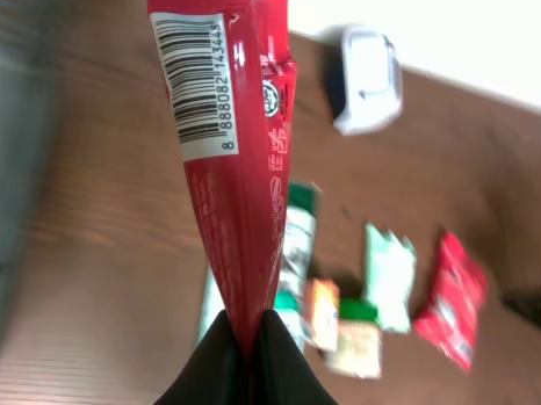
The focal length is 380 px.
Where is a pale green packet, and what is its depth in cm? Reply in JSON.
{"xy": [391, 253], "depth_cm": 53.9}
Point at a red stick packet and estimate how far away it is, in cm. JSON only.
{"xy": [202, 20], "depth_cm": 8.1}
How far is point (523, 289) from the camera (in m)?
0.66
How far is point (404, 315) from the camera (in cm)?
53.3
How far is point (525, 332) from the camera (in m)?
0.64
